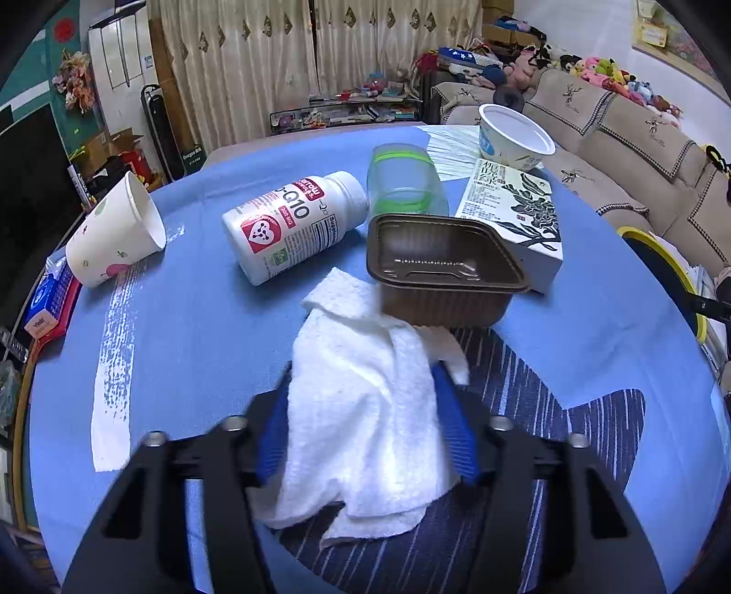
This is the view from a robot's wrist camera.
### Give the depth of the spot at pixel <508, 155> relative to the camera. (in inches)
Approx. 9.0 inches.

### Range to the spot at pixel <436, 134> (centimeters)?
Approx. 27.2 centimeters.

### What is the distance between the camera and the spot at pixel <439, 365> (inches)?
Approx. 4.4 inches.

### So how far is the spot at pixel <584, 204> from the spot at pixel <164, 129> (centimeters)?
Approx. 238.9 centimeters.

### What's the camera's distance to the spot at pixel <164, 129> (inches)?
Approx. 54.9 inches.

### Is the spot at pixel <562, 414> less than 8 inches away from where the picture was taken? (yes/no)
Yes.

